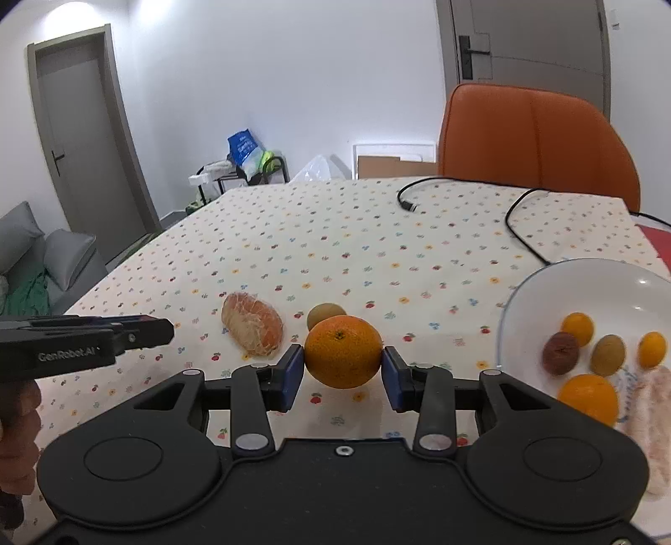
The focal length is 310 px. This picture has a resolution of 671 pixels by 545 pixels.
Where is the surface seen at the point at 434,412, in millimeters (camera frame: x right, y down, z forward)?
(22, 33, 69)

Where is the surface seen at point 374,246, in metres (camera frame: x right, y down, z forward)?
(0.031, -0.031, 0.315)

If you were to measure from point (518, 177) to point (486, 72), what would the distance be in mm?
1094

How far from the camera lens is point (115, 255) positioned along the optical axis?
216.9 cm

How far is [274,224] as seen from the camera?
1.307ft

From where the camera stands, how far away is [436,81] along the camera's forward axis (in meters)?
1.306

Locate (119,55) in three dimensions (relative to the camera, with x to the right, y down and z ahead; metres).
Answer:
(-1.907, -1.887, 1.611)

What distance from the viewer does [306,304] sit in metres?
0.257

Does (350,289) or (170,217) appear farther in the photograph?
(170,217)

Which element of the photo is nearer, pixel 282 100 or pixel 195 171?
pixel 282 100

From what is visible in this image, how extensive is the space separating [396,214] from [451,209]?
0.070 meters

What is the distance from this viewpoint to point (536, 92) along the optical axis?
48.1 centimetres

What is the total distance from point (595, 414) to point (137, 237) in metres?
3.060

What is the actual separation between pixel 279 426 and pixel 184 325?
14.5cm

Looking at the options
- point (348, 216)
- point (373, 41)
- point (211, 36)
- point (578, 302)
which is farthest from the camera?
point (211, 36)

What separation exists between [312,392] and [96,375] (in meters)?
0.206

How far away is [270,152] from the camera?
1789mm

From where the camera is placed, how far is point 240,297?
242 millimetres

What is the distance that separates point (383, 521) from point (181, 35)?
8.435 ft

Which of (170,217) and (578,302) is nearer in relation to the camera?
(578,302)

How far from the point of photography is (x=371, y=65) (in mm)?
1360

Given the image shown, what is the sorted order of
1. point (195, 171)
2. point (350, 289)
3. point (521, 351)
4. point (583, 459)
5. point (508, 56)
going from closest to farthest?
point (583, 459) → point (521, 351) → point (350, 289) → point (508, 56) → point (195, 171)

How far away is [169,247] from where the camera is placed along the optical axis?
0.398m
